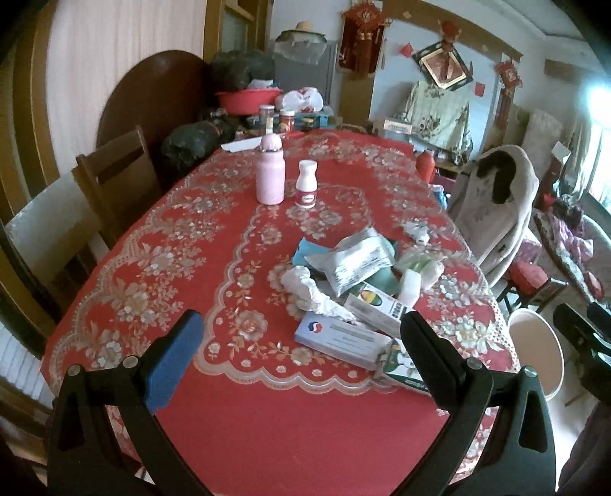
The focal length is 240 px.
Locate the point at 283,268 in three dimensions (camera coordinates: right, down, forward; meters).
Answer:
(-0.033, 0.032, 0.394)

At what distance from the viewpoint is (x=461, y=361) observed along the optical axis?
0.065 meters

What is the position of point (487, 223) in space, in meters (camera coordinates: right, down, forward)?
(0.803, -0.114, 0.788)

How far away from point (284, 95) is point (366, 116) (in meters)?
1.686

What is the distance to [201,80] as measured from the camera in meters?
1.165

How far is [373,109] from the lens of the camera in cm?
237.8

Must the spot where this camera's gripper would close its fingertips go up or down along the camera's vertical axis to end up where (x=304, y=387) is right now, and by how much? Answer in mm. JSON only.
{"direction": "down", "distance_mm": 128}

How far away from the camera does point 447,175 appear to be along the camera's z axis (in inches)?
98.41

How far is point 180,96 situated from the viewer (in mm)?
1051

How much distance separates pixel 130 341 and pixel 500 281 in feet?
7.280

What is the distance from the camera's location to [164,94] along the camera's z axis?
3.044 ft

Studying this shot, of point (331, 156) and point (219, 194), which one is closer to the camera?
point (219, 194)

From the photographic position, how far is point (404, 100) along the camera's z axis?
222.8 cm

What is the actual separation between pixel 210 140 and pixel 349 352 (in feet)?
3.503

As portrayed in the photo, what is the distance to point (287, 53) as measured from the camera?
1447mm

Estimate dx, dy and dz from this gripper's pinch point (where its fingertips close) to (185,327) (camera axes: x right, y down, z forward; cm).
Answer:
(-5.2, 0.0, -3.9)

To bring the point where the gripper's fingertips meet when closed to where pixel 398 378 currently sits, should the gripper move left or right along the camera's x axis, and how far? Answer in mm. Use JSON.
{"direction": "right", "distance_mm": 107}

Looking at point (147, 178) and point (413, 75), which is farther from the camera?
point (413, 75)

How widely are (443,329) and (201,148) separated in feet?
3.482

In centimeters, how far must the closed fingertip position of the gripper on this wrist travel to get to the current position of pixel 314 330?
16.8

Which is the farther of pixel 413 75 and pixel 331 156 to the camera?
pixel 413 75

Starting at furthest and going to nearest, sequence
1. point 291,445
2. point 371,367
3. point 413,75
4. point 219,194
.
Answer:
1. point 413,75
2. point 219,194
3. point 371,367
4. point 291,445

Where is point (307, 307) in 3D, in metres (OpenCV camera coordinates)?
(0.007, 0.076, 0.301)

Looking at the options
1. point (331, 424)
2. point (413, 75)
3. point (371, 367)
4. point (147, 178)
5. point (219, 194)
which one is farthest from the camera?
point (413, 75)

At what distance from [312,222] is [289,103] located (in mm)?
1057

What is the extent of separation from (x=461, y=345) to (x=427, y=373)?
0.302 m

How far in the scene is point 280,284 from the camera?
366mm
